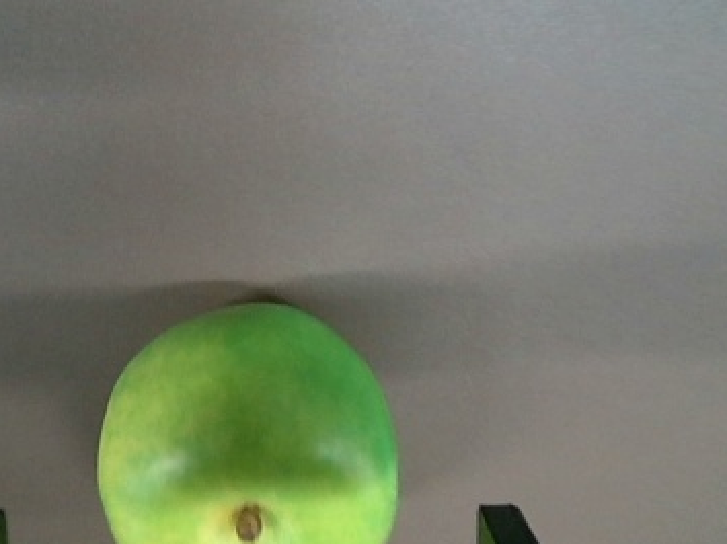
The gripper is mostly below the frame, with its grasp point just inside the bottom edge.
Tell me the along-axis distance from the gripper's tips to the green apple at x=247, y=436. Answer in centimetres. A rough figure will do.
about 2 cm
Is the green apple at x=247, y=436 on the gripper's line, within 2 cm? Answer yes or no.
yes
